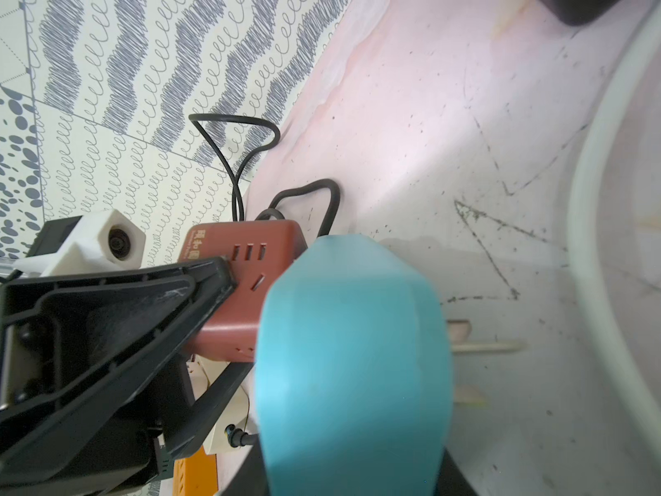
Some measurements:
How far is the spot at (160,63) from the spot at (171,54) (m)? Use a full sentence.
The straight-line distance between the spot at (160,63) and the spot at (171,54) is 0.018 m.
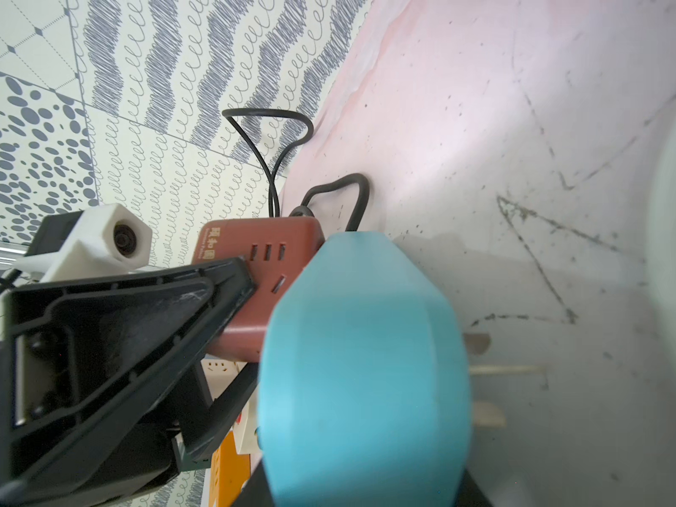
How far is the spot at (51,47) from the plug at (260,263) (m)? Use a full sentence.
The straight-line distance between the spot at (51,47) and the plug at (260,263) is 0.429 m.
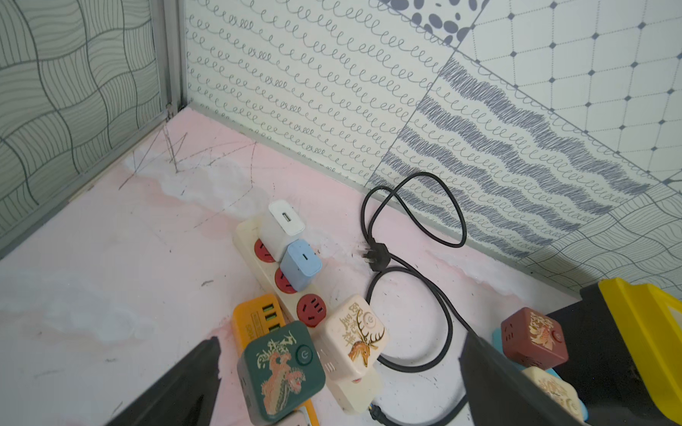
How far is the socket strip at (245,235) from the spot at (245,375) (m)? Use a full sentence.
The straight-line distance between the socket strip at (245,235) and the spot at (245,375) is 0.163 m.
